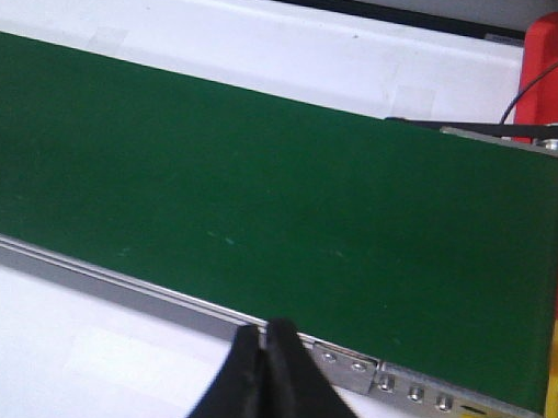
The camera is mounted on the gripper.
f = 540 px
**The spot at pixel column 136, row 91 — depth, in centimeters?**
36.3 cm.

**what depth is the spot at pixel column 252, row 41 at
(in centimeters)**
47.9 cm.

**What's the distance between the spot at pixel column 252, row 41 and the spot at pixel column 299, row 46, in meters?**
0.042 m.

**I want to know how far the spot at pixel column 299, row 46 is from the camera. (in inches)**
18.6 in.

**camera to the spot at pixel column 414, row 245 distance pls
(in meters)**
0.298 m.

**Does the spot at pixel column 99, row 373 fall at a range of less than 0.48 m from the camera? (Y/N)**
Y.

